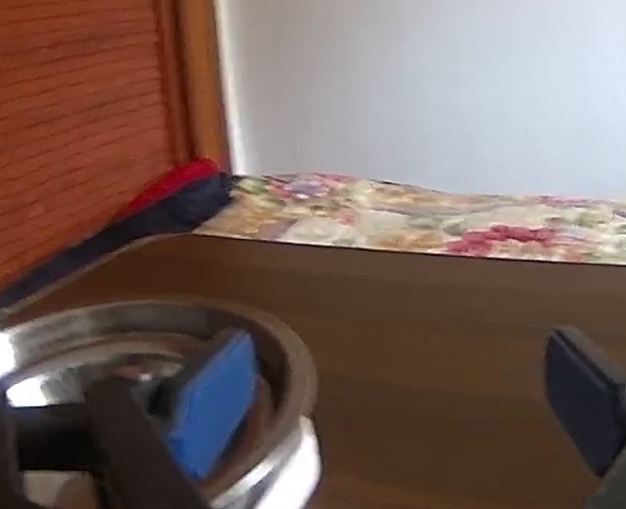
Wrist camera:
1. Which object has the greater depth, pixel <419, 204> or pixel <92, 285>? Answer in a sentence.
That's pixel <419, 204>.
2. Would you say pixel <600, 240> or pixel <382, 344> is farther from the camera? Answer in a sentence.
It's pixel <600, 240>.
3. Say the depth of pixel <604, 338>. Tell me briefly.
Roughly 1.3 ft.
4. pixel <570, 85> further than 16 ft from cam
Answer yes or no.
no
5. So how far away from us is pixel <506, 210> in this picture? Tell me briefly.
About 4.7 ft from the camera.
